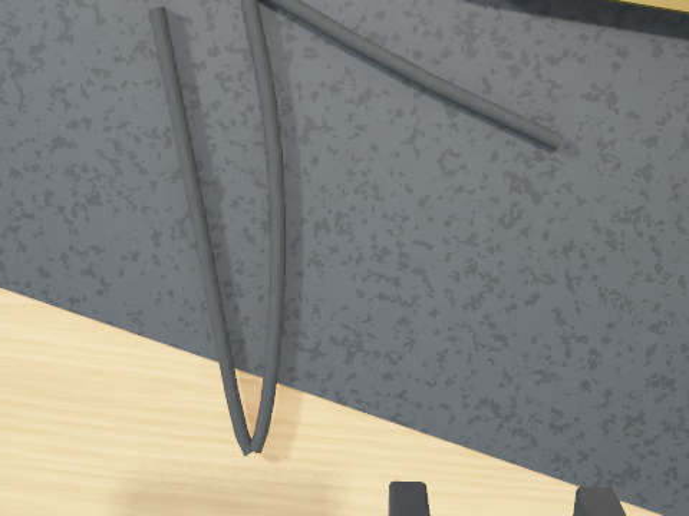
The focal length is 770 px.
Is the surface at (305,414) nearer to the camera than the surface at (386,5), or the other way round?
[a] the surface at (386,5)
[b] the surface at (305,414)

[a] the surface at (386,5)

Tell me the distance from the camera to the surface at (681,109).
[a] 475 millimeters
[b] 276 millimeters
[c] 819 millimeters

[b] 276 millimeters

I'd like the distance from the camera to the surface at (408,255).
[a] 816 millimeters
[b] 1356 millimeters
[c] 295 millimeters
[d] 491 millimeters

[c] 295 millimeters

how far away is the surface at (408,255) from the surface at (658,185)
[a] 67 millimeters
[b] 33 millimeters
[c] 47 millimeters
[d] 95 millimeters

[d] 95 millimeters

